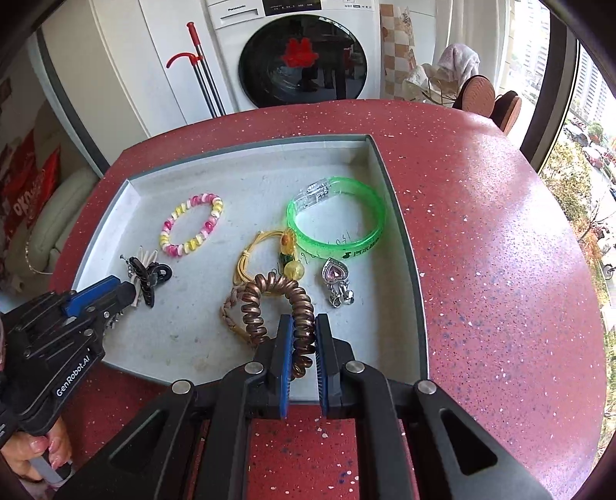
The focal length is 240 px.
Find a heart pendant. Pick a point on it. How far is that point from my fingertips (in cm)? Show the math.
Where the fingertips would meet: at (303, 327), depth ≈ 12.9 cm
Heart pendant: at (337, 280), depth ≈ 15.1 cm
Forward = object depth − fingertip depth = 15.1 − 12.9 = 2.2 cm
Right of the fingertips ≈ 2.2 cm
Down from the fingertips ≈ -2.5 cm
Straight-line distance = √(forward² + right² + down²) = √(2.2² + 2.2² + (-2.5)²) = 4.0 cm
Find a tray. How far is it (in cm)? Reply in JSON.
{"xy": [404, 246], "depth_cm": 13.2}
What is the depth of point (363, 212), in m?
0.183
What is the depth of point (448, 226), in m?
0.172
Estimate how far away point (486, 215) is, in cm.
17.3
